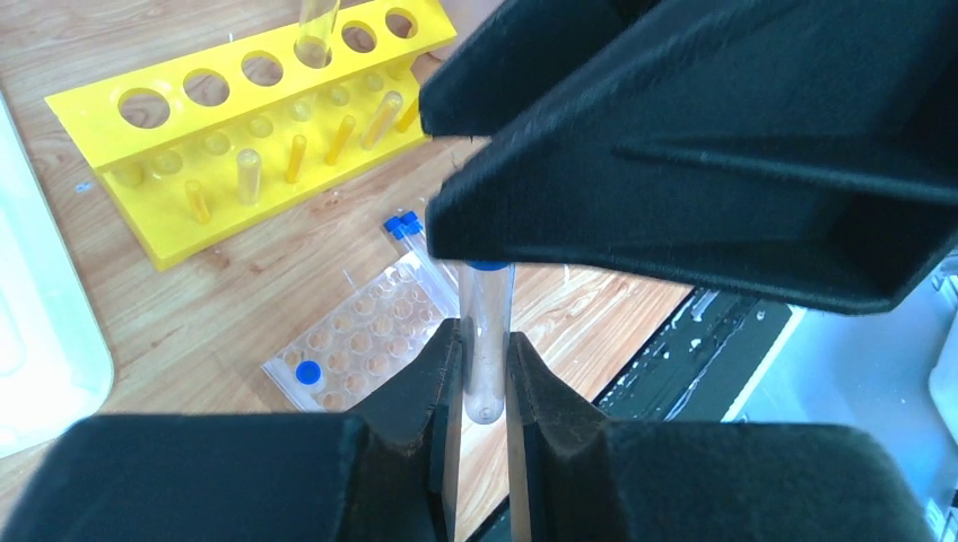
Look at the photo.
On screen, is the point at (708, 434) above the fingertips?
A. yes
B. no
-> B
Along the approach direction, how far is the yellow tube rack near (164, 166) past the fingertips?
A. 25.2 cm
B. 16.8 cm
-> B
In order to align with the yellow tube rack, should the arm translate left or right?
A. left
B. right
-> A
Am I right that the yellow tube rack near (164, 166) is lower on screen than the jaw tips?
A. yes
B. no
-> B
